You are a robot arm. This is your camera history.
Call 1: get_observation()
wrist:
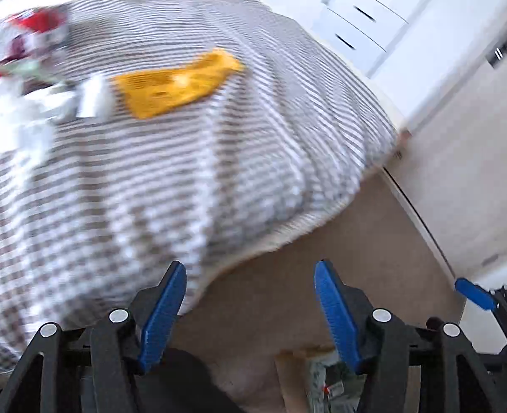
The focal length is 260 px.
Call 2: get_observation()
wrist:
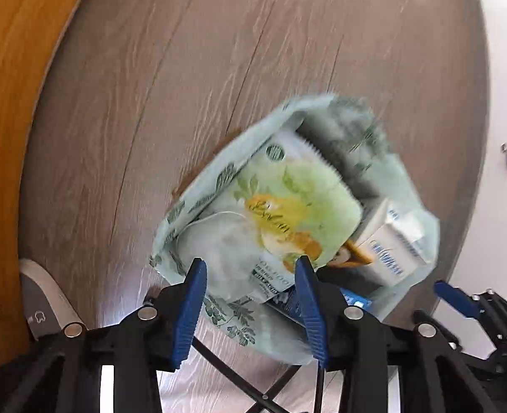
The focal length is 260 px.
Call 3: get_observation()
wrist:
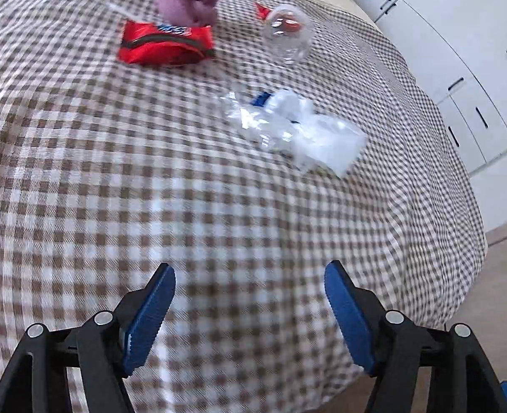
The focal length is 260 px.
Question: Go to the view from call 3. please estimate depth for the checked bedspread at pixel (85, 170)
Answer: 5 inches

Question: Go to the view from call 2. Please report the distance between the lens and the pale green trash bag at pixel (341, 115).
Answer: 8 inches

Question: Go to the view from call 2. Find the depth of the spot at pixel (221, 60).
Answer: 15 inches

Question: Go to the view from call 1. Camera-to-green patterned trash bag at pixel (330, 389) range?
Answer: 16 inches

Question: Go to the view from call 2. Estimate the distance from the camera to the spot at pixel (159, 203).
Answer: 16 inches

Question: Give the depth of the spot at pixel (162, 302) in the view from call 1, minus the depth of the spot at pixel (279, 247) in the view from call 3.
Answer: -3 inches

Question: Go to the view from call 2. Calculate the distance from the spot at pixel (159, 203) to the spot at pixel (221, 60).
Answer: 10 inches

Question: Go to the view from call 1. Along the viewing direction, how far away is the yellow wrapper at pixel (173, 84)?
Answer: 12 inches

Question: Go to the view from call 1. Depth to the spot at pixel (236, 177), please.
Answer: 11 inches

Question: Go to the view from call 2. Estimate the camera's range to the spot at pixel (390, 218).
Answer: 8 inches

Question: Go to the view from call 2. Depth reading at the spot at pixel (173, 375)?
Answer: 18 inches

